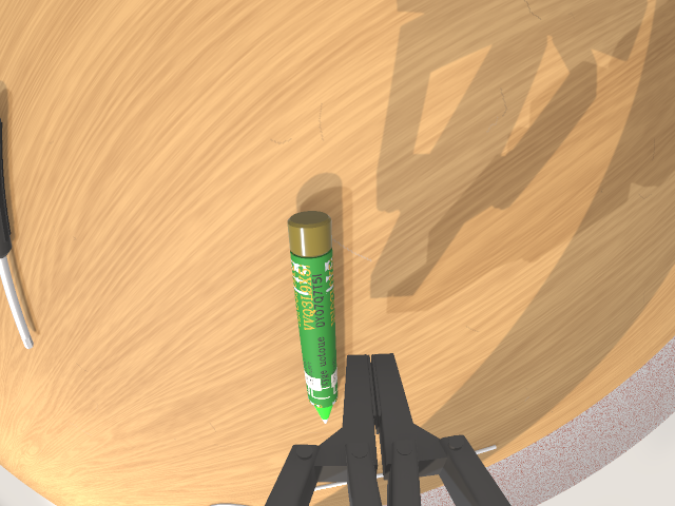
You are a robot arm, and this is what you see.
farther from camera (the spot at pixel x=147, y=169 vs the spot at pixel x=249, y=440) - the spot at pixel x=249, y=440
farther from lens, the spot at pixel x=508, y=354 or the marker at x=315, y=305 - the spot at pixel x=508, y=354
farther from camera (the spot at pixel x=173, y=460 vs the spot at pixel x=104, y=163) - the spot at pixel x=173, y=460
depth separation the spot at pixel x=72, y=132 to the spot at pixel x=24, y=424 - 5.0 inches
